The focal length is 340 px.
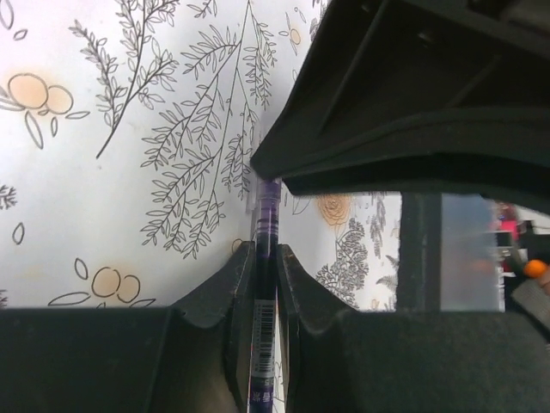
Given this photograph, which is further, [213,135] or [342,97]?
[213,135]

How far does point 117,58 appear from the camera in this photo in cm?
11.7

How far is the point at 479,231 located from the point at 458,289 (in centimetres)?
18.4

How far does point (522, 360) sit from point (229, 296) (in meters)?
0.07

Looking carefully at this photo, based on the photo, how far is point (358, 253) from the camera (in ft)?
0.77

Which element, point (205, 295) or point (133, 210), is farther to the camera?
point (133, 210)

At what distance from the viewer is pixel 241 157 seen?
0.16m

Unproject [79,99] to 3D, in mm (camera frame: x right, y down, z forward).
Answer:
(-60, -35, 106)

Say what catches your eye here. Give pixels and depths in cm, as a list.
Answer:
- purple-inked pen [265,301]: 12.9 cm

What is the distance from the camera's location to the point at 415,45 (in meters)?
0.10

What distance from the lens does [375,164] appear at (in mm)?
122

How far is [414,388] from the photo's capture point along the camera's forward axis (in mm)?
29

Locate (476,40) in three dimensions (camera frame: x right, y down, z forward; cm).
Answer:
(5.0, -4.0, 8.0)

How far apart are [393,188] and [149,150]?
9.2cm

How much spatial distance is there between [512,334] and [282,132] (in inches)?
4.44

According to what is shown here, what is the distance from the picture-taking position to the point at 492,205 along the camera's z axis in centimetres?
68.1

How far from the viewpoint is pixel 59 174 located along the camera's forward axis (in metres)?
0.10

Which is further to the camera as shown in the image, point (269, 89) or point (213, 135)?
point (269, 89)
